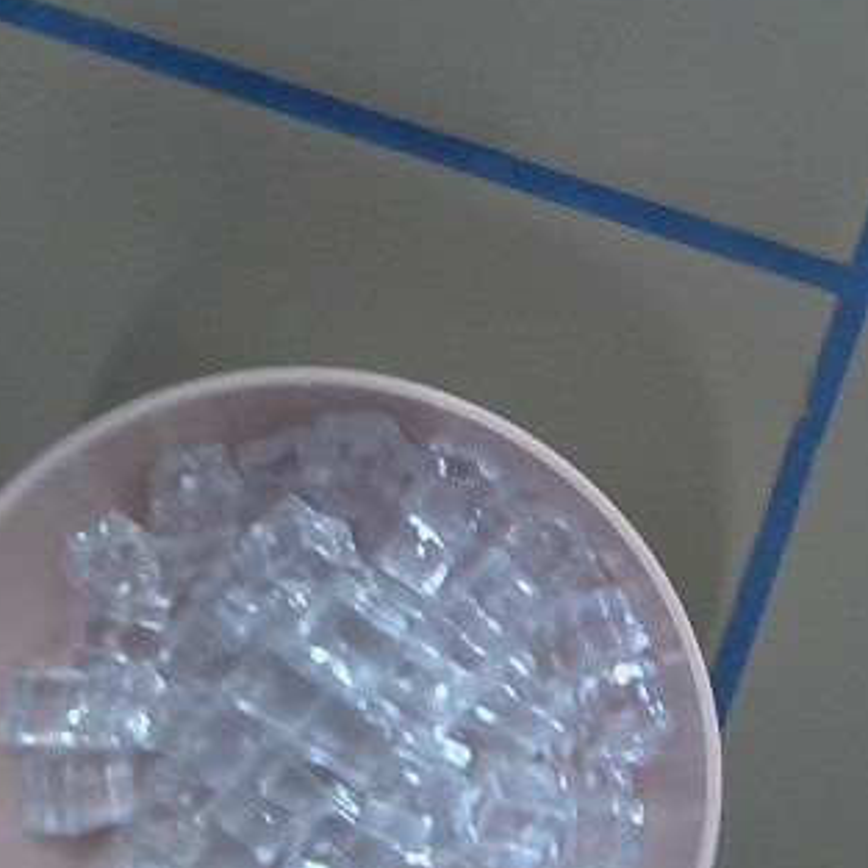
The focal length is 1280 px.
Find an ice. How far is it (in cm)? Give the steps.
Location: (73, 791)
Edges: (23, 793), (134, 793)
Size in the image = 134 - 23 = 111 px
Actual size ~ 2.9 cm
Distance from the camera = focal length * actual size / size in the image = 1280 * 2.9 / 111 = 33.4 cm
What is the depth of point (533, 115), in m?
0.399
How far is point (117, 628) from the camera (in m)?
0.356
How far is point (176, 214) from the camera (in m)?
0.400
